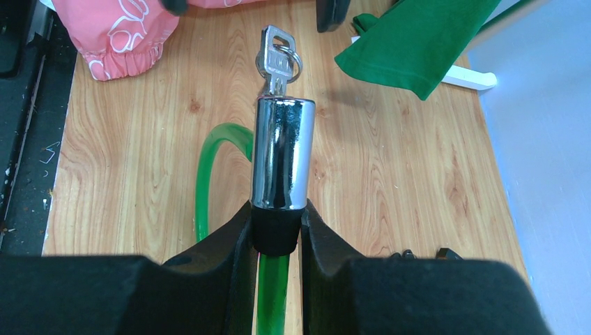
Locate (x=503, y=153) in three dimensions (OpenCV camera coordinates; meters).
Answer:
(0.424, -0.024, 0.598)

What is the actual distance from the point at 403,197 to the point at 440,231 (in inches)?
3.41

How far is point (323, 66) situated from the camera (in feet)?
1.480

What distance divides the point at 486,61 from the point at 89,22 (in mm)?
718

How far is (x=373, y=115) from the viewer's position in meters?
0.471

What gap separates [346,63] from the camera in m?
0.327

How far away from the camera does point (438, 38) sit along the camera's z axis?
10.67 inches

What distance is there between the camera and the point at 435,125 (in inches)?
21.25

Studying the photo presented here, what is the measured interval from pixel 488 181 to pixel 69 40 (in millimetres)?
675

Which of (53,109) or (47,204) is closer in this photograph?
(47,204)

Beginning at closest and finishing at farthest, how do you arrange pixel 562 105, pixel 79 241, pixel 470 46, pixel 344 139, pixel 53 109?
1. pixel 79 241
2. pixel 53 109
3. pixel 344 139
4. pixel 470 46
5. pixel 562 105

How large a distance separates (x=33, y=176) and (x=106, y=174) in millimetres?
54

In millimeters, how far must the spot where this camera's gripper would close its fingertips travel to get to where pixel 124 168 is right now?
208

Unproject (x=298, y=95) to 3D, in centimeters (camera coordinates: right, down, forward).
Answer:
(0.8, -9.6, 41.2)

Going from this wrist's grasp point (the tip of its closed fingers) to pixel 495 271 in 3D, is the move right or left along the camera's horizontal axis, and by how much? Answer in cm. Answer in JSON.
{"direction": "right", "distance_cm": 3.0}

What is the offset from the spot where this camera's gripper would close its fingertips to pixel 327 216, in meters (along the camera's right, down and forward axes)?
(0.049, 0.044, 0.226)

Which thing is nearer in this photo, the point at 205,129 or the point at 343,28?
the point at 205,129

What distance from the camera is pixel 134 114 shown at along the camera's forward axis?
1.000ft

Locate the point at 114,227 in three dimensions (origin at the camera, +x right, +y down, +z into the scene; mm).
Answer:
(-160, 56, 268)

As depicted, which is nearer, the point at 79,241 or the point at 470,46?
the point at 79,241

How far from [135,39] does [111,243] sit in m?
0.187

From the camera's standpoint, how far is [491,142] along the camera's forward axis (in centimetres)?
61.4

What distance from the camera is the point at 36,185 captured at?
0.254 m

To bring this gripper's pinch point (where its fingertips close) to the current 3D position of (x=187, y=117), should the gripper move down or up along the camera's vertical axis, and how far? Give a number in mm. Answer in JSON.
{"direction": "up", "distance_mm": 72}

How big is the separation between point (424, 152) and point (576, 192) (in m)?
0.259

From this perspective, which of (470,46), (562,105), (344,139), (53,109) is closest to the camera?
(53,109)

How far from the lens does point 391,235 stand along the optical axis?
0.415 m
